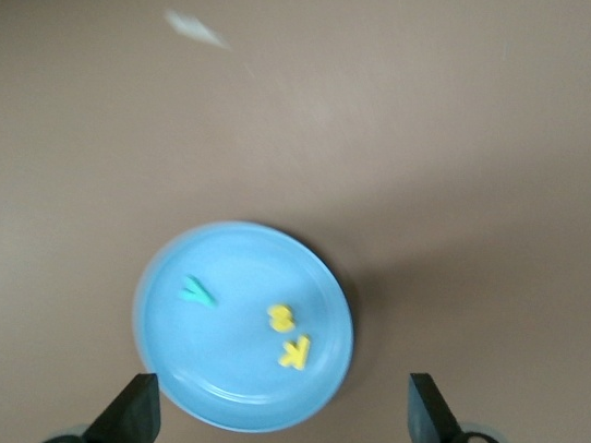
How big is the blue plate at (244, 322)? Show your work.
Real size ~ 19.8 cm
Opposite edges: (134, 327), (351, 327)
Size in pixels = 351 - 134 = 217 px
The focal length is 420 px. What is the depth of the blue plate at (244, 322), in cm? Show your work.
Distance from the camera = focal length * real size / size in pixels = 420 * 19.8 / 217 = 38.3 cm
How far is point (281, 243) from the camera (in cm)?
36.5
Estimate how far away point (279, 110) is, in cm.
36.6
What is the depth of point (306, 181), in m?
0.37
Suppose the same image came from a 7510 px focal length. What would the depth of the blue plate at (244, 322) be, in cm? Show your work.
Distance from the camera = focal length * real size / size in pixels = 7510 * 19.8 / 217 = 685.2 cm
